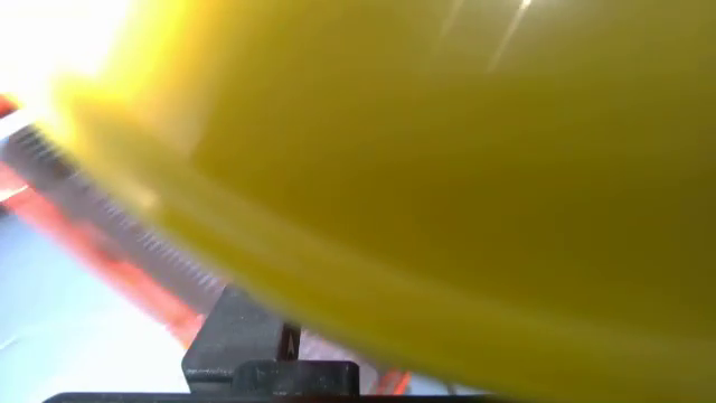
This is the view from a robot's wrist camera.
Question: is the camera less than 60 centimetres away from the surface at x=37, y=170
Answer: yes

